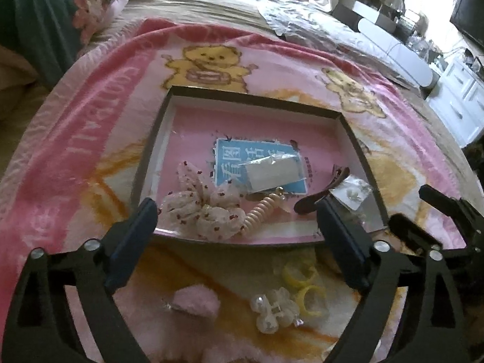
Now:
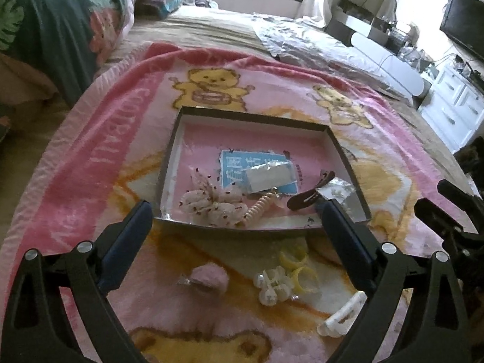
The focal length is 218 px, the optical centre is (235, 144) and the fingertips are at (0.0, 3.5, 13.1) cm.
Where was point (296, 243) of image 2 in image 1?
[303, 255]
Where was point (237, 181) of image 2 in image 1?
[234, 178]
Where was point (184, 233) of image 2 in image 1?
[167, 243]
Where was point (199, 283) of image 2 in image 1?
[183, 310]
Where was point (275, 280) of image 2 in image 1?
[277, 305]
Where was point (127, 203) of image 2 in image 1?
[103, 203]
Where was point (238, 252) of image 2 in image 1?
[234, 266]
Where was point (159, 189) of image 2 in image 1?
[137, 187]
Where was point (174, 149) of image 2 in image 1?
[161, 136]
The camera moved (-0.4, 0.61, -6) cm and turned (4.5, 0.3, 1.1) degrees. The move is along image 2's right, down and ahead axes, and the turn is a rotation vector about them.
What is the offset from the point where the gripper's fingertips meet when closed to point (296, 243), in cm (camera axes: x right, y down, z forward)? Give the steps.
Match in image 1: (303, 255)
Lens distortion: too large to triangulate
Depth ≈ 25.7 cm
Right of the camera ≈ 7.9 cm
Down from the camera ≈ 13.0 cm
From the fingertips = (right, down, depth) - fingertips = (7.9, 13.0, 25.7) - (0.0, 3.5, 13.1) = (7.9, 9.5, 12.6) cm
Between the fingers? no
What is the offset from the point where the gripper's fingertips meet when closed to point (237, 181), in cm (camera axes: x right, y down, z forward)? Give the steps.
Match in image 1: (234, 178)
Lens distortion: small
Corrected for the turn = (234, 178) rotated by (-4.5, -0.3, -1.1) degrees = (234, 196)
Parallax in y = 196 - 181 = 15 px
Pixels from centre = 196 - 144 = 52 px
Depth = (focal length × move down - pixels from centre × move ahead) / parallax = (218 × 0.61 - 52 × (-6)) / 15 = (132.98 - (-312)) / 15 = 444.98 / 15 = 29.7 cm
Right of the camera ≈ 0.2 cm
Down from the camera ≈ 5.2 cm
From the fingertips = (right, down, depth) - fingertips = (0.2, 5.2, 29.7) - (0.0, 3.5, 13.1) = (0.2, 1.7, 16.6) cm
Between the fingers? no
